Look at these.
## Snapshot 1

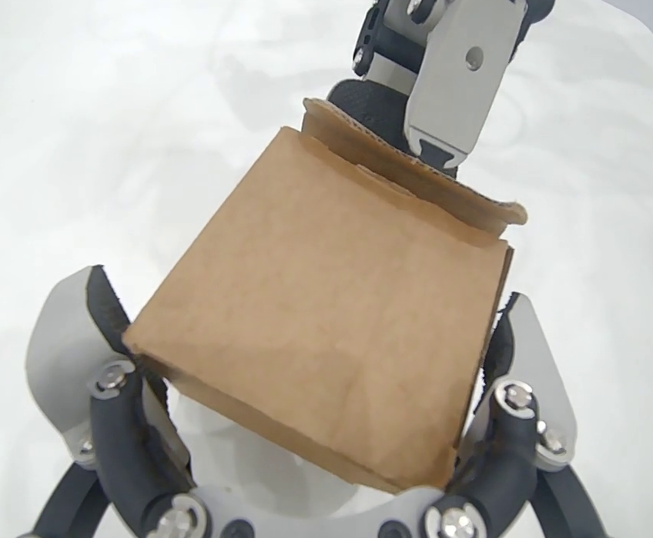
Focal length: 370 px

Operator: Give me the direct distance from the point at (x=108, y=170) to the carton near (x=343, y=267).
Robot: approx 158 mm
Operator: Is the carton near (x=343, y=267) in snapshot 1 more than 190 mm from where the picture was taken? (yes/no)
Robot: No.
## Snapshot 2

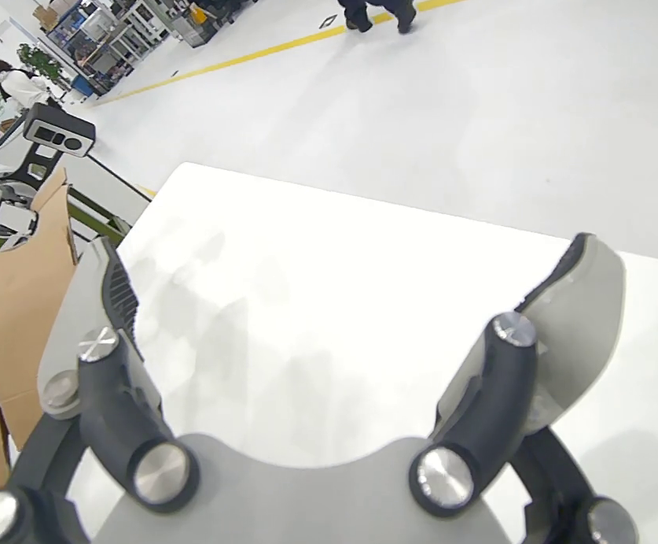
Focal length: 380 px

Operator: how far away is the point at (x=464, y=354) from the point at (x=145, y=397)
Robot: They're about 251 mm apart.
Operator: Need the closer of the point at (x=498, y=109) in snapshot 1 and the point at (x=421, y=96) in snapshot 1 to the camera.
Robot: The point at (x=421, y=96) in snapshot 1 sits closer.
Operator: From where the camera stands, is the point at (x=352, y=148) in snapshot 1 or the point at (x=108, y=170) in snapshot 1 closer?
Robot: That's the point at (x=352, y=148) in snapshot 1.
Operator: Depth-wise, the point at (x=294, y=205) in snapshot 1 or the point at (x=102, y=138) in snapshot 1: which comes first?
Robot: The point at (x=294, y=205) in snapshot 1 is in front.
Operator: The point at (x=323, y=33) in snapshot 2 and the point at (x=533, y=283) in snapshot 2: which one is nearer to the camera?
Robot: The point at (x=533, y=283) in snapshot 2, by the look of it.
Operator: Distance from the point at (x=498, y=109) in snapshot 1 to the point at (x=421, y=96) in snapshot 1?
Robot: Around 218 mm, point to point.
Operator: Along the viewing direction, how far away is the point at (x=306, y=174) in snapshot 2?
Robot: Looks like 1580 mm.
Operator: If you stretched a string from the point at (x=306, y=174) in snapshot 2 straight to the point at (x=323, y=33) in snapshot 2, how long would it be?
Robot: Roughly 1199 mm in a straight line.
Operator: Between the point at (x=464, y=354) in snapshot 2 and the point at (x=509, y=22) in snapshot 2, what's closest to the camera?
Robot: The point at (x=464, y=354) in snapshot 2, it seems.
